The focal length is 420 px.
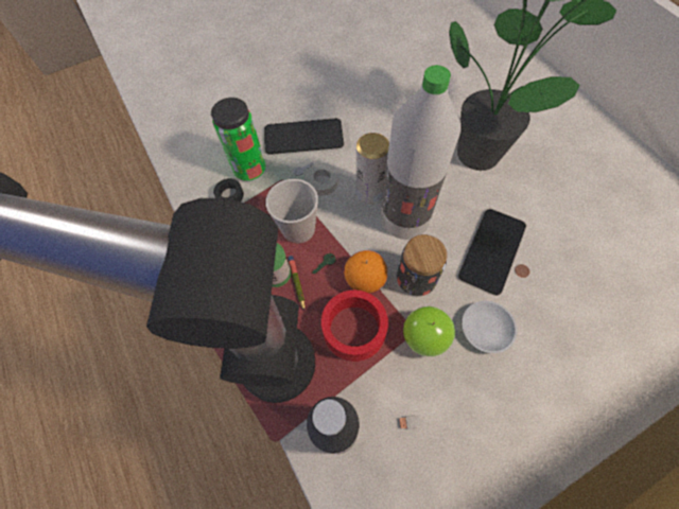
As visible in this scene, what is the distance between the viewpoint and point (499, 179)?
0.777 m

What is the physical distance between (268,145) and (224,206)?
54.0 cm

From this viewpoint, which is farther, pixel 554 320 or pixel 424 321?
pixel 554 320

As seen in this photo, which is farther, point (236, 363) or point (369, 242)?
point (369, 242)

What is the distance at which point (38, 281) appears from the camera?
1.392 m

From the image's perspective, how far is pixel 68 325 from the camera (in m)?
1.323

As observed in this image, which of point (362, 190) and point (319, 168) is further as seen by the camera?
point (319, 168)

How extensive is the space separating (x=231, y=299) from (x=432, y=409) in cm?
42.8

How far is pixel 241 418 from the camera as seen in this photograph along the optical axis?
46.76 inches

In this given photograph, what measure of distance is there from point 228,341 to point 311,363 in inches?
11.57

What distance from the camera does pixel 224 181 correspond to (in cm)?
76.7

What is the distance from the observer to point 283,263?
0.642m

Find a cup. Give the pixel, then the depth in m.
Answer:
[294, 207], 0.729 m

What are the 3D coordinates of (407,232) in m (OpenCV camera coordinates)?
(0.116, -0.037, 0.705)

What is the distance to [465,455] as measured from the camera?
57.7 cm

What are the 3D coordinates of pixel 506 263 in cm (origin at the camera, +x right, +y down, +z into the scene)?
(27.8, 1.5, 69.3)

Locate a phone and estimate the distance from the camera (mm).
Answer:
(492,251), 703 mm

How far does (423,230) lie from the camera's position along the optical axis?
2.361ft

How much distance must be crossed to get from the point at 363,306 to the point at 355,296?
4.0 cm

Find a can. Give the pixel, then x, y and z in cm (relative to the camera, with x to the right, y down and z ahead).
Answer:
(370, 167), at (5.0, -13.9, 66.2)
